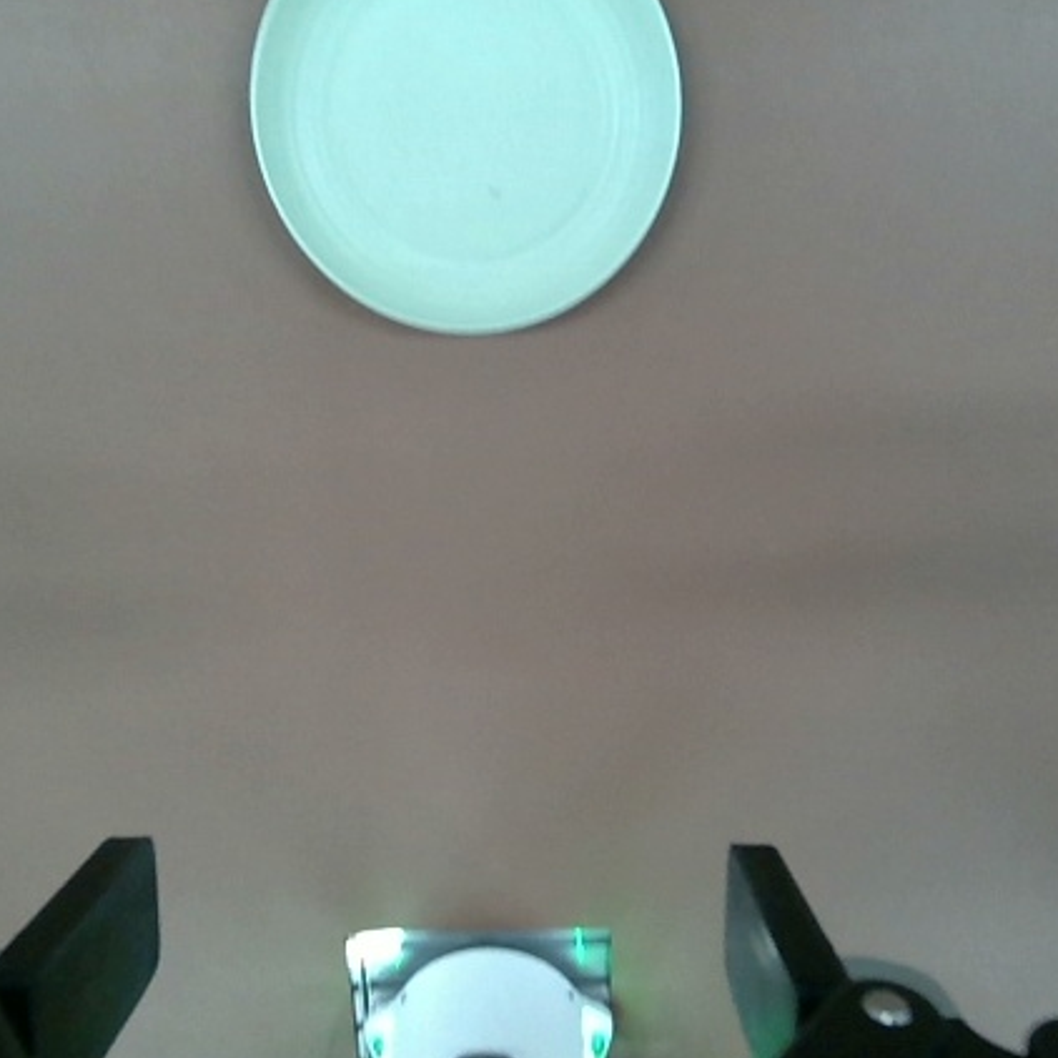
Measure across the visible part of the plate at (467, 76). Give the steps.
True size ~ 22.9 cm
Edges: (251, 120), (680, 120)
Size in the image = 680 - 251 = 429 px
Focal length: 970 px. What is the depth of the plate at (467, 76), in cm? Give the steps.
Distance = focal length * true size / size in the image = 970 * 22.9 / 429 = 51.8 cm
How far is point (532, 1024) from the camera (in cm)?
65.4
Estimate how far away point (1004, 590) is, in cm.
61.4
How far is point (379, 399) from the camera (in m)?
0.579
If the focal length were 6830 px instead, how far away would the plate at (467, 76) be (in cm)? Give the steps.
Distance = focal length * true size / size in the image = 6830 * 22.9 / 429 = 364.6 cm
